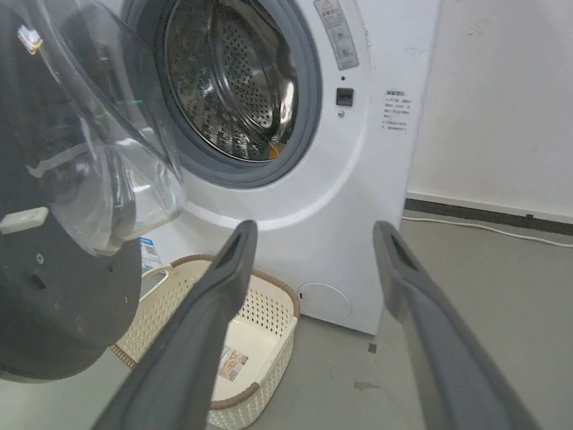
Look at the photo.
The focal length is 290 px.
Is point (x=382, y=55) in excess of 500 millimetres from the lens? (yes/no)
No
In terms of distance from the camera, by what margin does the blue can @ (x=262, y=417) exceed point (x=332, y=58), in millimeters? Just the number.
Can't see any blue can
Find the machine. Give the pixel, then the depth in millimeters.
(x=344, y=209), 443 millimetres
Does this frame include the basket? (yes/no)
Yes
